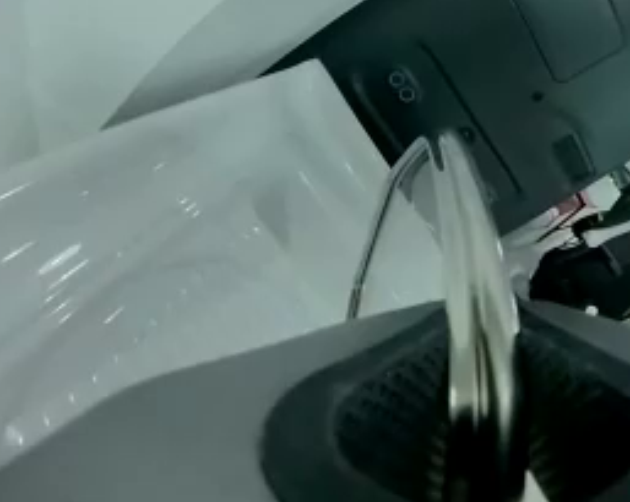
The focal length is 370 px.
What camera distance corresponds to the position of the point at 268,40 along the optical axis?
34.1cm

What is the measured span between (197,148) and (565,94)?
18.22 inches

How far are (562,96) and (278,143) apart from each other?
0.39m

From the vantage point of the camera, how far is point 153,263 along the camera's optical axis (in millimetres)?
243

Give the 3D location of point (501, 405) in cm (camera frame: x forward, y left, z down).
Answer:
(9.5, -4.5, 4.5)

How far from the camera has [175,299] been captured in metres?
0.26

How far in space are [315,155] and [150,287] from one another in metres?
0.20

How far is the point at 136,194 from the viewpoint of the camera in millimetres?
223

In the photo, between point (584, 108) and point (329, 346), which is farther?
point (584, 108)

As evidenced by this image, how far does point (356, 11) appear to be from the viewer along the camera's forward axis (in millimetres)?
417

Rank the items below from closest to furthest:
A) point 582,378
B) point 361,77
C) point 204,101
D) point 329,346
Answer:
point 582,378 → point 329,346 → point 204,101 → point 361,77

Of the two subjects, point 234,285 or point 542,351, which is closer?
point 542,351

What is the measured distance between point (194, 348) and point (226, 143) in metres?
0.14

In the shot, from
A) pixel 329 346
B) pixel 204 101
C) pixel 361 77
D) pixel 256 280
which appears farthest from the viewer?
pixel 361 77

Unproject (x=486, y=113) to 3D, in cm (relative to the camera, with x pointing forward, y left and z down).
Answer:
(45.2, -23.1, -18.4)

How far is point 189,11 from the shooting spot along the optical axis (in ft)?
0.69

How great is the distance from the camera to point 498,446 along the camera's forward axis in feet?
0.31

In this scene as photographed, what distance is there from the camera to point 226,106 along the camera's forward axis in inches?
11.07

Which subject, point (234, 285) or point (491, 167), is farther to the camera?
point (491, 167)

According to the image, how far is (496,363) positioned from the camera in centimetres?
9.5

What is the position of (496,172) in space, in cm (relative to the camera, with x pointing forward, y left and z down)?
(52.1, -27.4, -11.1)

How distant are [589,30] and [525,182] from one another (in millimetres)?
269

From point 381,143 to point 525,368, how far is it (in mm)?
476
